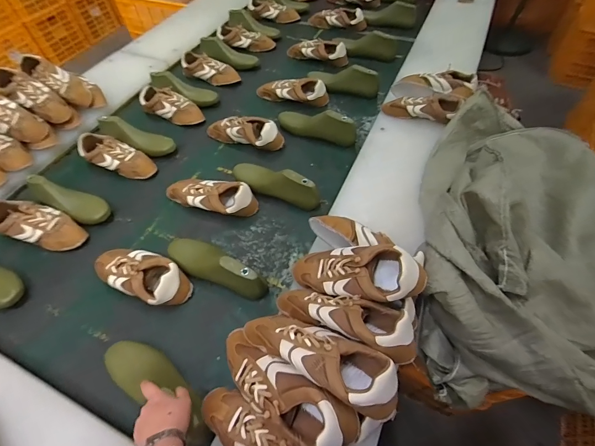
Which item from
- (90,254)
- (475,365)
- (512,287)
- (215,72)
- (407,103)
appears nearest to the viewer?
(512,287)

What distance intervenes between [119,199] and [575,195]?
1160mm

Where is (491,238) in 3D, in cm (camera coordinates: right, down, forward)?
(36.1, 2.9, 59.9)

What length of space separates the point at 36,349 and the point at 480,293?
886mm

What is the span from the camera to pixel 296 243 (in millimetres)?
795

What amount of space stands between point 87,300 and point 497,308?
0.854 metres

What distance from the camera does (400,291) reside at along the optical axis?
522 millimetres

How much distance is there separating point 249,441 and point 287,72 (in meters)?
1.211

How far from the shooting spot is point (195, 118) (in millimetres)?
1078

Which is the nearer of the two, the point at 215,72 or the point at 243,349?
the point at 243,349

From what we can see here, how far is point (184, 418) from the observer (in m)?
0.486

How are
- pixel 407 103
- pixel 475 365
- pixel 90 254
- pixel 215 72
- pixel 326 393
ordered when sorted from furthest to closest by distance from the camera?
1. pixel 215 72
2. pixel 407 103
3. pixel 90 254
4. pixel 475 365
5. pixel 326 393

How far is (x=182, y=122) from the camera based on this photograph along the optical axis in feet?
3.543

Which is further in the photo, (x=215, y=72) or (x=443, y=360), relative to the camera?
(x=215, y=72)

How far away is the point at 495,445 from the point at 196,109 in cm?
162.7

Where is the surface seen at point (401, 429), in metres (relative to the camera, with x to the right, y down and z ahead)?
(0.429, 0.853, 1.331)

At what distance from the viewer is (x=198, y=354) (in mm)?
661

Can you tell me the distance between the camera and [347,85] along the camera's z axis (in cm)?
111.1

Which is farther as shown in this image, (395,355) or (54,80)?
(54,80)

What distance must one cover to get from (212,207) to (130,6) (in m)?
1.694

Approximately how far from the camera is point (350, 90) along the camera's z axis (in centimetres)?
111.5

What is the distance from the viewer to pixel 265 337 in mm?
487

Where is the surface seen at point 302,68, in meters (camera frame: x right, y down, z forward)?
(0.020, -0.618, 1.289)
